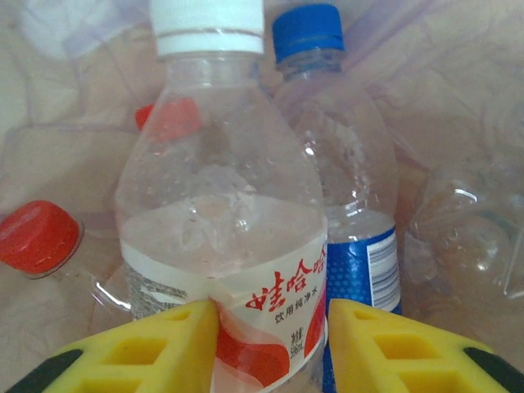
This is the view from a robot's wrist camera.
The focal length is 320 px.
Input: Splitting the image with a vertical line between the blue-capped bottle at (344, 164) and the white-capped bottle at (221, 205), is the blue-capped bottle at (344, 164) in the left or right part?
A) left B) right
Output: B
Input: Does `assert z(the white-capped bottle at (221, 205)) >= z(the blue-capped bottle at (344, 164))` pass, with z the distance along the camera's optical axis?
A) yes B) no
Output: B
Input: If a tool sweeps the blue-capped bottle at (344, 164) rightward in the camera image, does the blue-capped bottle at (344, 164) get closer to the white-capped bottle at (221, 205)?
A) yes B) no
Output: B
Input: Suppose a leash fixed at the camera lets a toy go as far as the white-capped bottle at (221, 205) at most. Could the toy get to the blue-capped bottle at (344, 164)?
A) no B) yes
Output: A
